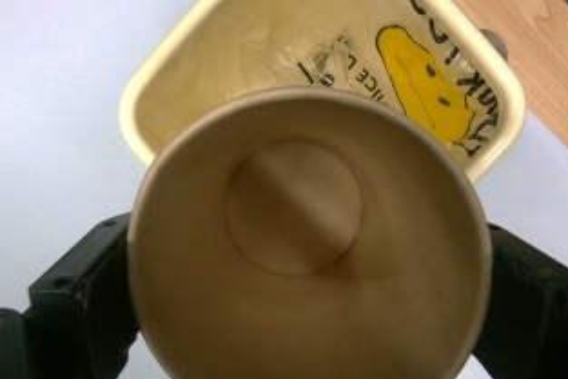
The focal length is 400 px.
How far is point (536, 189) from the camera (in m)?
0.34
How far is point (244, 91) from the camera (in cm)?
32.4
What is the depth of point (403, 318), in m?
0.09
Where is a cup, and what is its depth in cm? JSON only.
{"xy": [305, 263], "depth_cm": 16.0}
